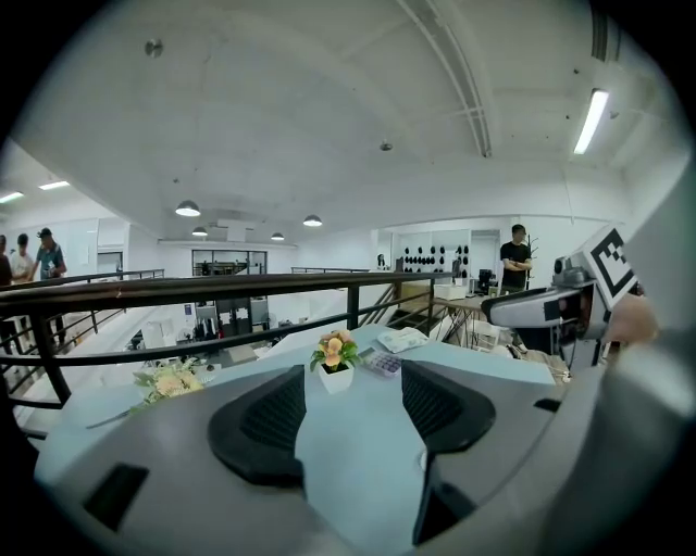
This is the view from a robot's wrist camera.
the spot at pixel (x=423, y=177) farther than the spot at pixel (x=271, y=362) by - 2.7 m
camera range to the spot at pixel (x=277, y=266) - 5.9 m
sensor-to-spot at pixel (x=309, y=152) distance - 2.8 m
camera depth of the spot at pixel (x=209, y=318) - 5.0 m
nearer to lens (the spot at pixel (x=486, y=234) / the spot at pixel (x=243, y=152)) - the spot at pixel (x=243, y=152)
